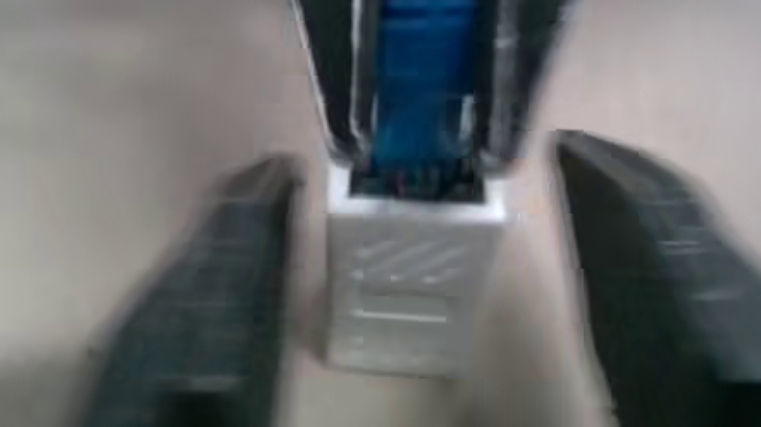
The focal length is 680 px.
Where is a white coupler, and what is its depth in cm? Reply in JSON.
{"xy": [415, 269], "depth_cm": 8.7}
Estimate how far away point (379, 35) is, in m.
0.067
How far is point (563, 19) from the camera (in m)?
0.061
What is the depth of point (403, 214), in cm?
7.8
